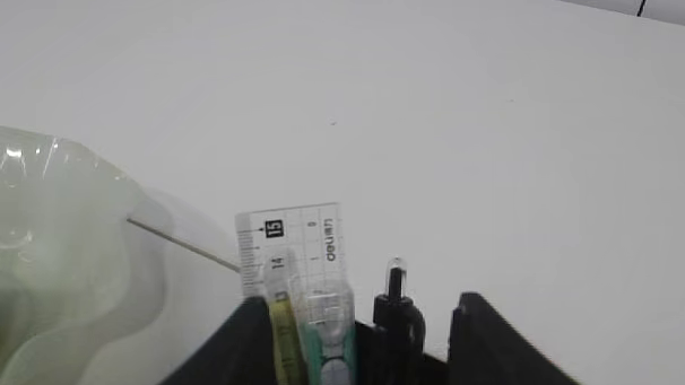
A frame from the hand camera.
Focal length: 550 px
Is the black pen located at [397, 324] on the left or right of the gripper as seen in the photo?
[A] left [B] right
Answer: B
Which way, up or down in the wrist camera picture, should the jaws move so they point straight at the black pen located at [397, 324]?
[A] up [B] down
Answer: B
how far ahead along the gripper direction is the black pen located at [397, 324]
[A] 0.075 metres [B] 0.035 metres
Answer: B
